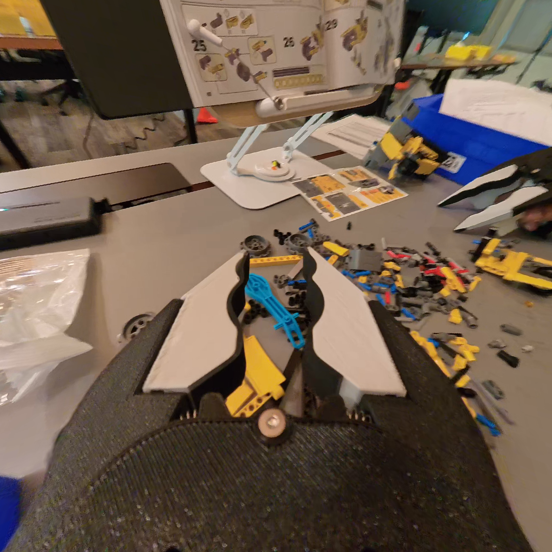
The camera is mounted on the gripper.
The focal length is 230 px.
Operator: From the surface at 535,9, how far is the surface at 508,344? Tell me briefly.
Robot: The straight-line distance between the surface at 535,9 and the surface at 508,344 is 7345 mm.
Operator: Distance of the surface at 428,6 from the lens? Tell me briefly.
Robot: The depth of the surface at 428,6 is 3951 mm.
Operator: I'm checking: the surface at 143,78 further than 130 mm from the camera? Write 1 for yes and 0 for no.
Robot: 1
Operator: Estimate the true distance between the surface at 428,6 and the surface at 9,215. Tell me briefly.
Robot: The surface at 9,215 lies at a distance from the surface at 428,6 of about 6524 mm.
Operator: Depth reading at the surface at 508,344? Tell me briefly.
Robot: The range from the camera to the surface at 508,344 is 240 mm.
